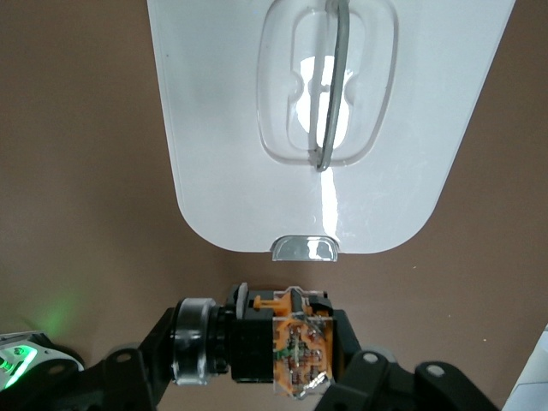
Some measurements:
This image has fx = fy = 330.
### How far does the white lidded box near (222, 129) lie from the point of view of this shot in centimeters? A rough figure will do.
25

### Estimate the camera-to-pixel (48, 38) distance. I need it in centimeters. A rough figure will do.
35

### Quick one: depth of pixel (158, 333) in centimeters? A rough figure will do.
13

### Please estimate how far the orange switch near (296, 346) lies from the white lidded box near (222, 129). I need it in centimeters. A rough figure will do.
17

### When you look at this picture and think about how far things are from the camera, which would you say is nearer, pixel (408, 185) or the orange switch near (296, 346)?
orange switch near (296, 346)

